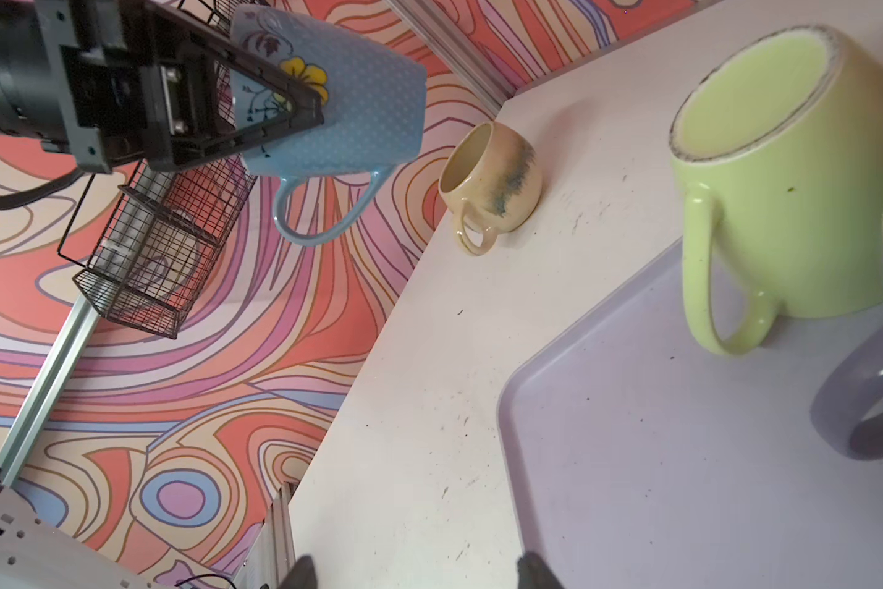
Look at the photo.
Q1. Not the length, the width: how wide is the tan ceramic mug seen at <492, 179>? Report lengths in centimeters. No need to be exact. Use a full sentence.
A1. To grasp the tan ceramic mug seen at <492, 179>, the gripper must open about 10 centimeters.

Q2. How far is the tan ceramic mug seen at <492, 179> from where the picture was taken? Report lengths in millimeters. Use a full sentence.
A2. The tan ceramic mug seen at <492, 179> is at a depth of 407 millimeters.

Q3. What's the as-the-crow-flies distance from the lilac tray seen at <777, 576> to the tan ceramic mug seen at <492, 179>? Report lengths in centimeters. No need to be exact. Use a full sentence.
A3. distance from the lilac tray seen at <777, 576> to the tan ceramic mug seen at <492, 179> is roughly 34 centimeters

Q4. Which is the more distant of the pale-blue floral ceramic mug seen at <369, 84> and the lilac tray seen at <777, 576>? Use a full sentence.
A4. In terms of distance to the camera, between the pale-blue floral ceramic mug seen at <369, 84> and the lilac tray seen at <777, 576> the larger belongs to the pale-blue floral ceramic mug.

